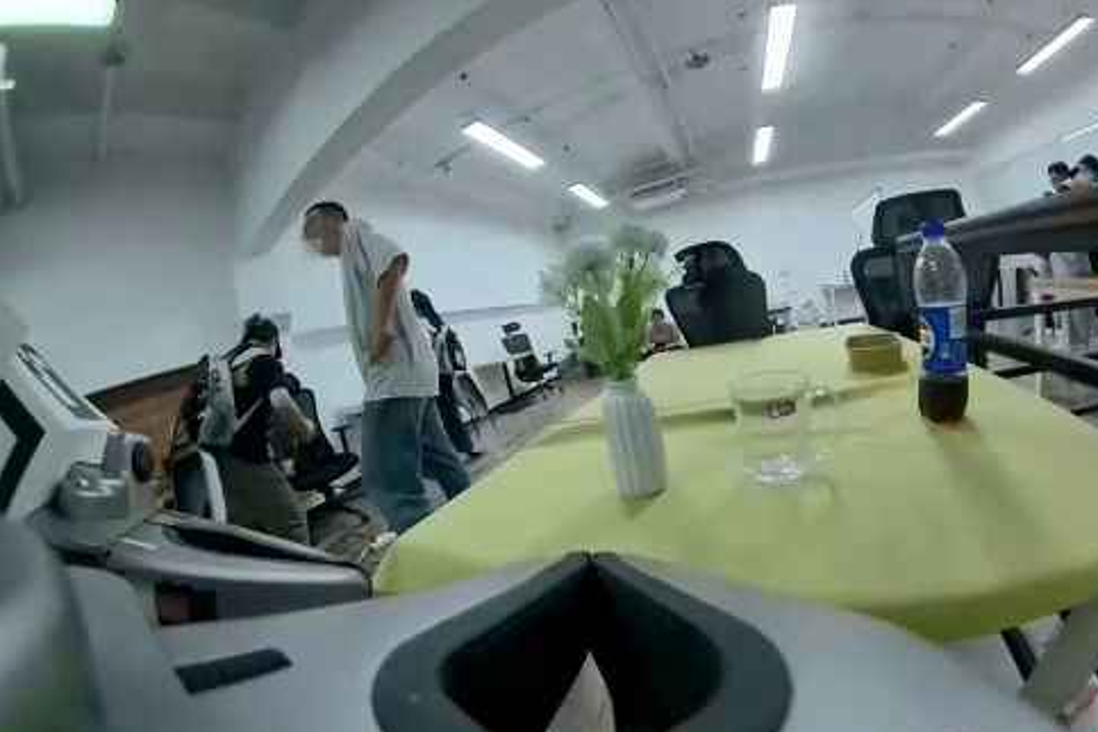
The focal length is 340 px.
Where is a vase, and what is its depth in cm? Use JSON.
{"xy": [635, 442], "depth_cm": 34.1}
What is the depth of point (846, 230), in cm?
415.2
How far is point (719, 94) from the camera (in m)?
3.35
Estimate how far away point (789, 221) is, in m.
4.54
